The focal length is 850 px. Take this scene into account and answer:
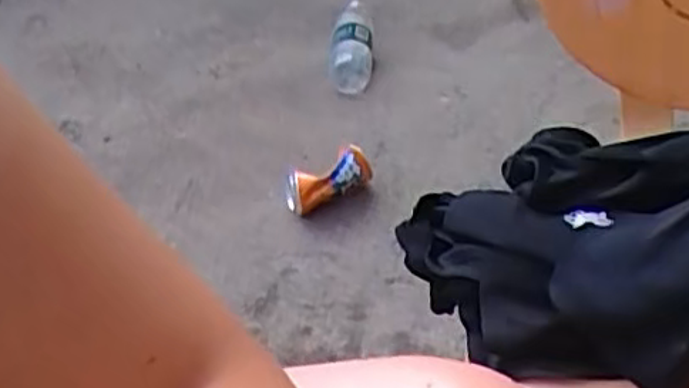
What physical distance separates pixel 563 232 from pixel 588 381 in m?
0.091

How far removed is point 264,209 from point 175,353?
78.4 centimetres

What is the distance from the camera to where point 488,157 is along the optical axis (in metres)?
1.066

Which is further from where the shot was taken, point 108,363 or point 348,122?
point 348,122

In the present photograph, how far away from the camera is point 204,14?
1422 mm

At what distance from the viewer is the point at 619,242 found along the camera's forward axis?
0.478 metres

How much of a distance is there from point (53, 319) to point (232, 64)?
1088mm

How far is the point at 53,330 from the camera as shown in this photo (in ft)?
0.802

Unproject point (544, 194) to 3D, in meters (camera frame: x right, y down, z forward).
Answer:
(0.127, 0.000, 0.540)

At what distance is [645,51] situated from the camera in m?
0.617

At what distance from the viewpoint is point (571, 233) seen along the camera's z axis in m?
0.517

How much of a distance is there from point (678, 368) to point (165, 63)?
990 millimetres

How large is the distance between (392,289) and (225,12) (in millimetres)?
649

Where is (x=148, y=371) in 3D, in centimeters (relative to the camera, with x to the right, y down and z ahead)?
(-6.0, 5.5, 26.5)

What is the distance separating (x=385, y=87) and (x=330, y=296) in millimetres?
364

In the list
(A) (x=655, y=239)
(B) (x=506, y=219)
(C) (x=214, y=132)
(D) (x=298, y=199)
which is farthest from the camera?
(C) (x=214, y=132)

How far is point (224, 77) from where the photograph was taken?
127.0cm

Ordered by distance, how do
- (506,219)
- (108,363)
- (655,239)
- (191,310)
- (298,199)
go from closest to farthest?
(108,363), (191,310), (655,239), (506,219), (298,199)

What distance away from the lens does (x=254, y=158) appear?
3.608ft

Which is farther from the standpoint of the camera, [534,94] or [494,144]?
[534,94]

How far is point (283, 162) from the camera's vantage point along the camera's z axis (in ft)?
3.526

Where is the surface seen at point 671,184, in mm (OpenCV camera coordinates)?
(193, -6, 498)

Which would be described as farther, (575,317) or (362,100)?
(362,100)
